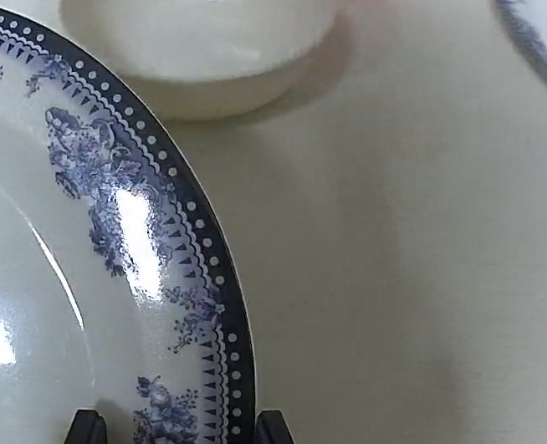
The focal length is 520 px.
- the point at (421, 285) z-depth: 21.1 centimetres
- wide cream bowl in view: true
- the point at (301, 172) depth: 23.2 centimetres
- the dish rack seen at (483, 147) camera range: not in view
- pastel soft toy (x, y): no pastel soft toy visible
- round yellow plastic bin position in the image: not visible
